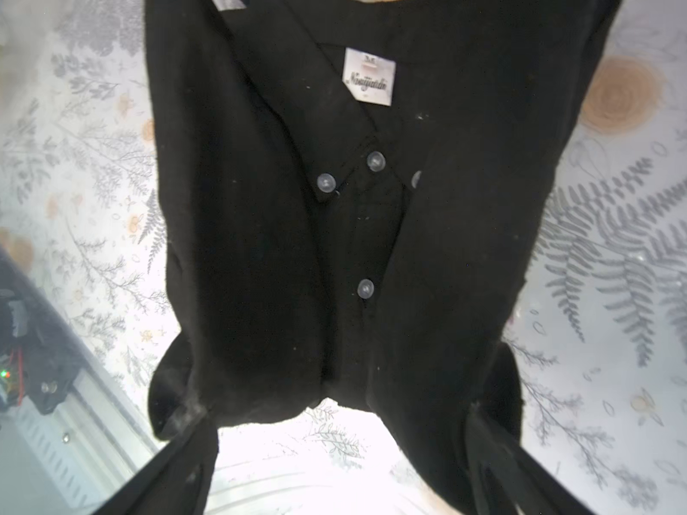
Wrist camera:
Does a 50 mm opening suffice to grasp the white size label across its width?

yes

